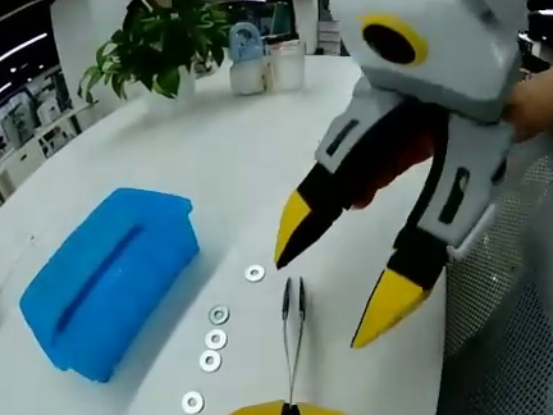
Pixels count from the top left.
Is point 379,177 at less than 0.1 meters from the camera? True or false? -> false
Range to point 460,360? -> 0.132 meters
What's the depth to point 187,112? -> 0.629 meters
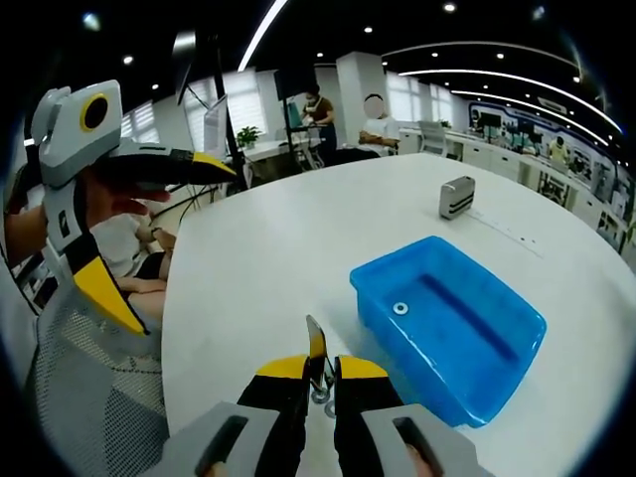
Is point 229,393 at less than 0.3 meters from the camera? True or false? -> true
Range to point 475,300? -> 0.170 meters
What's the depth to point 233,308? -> 0.234 meters
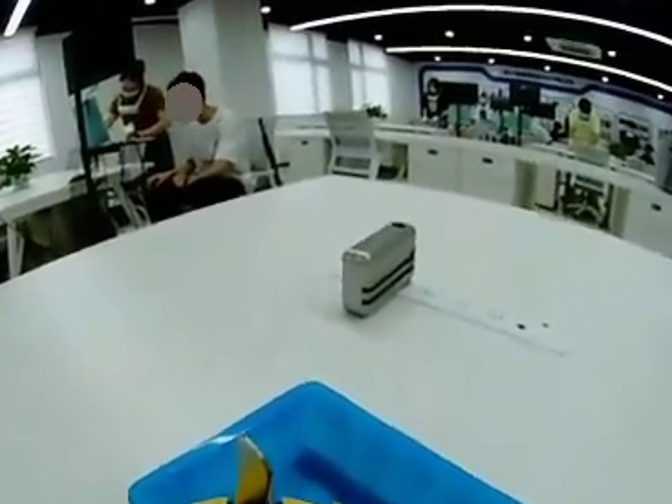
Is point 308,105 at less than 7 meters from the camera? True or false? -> true
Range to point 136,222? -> 2.060 meters
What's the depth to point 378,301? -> 0.389 meters
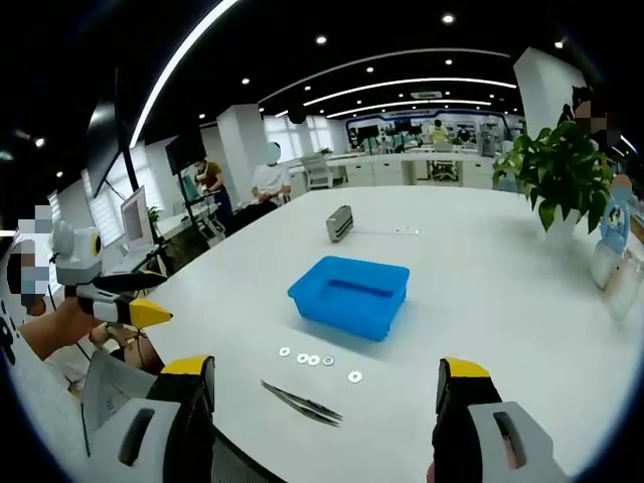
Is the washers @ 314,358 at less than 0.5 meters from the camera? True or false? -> true
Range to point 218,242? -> 2.229 meters
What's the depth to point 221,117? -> 3.004 meters
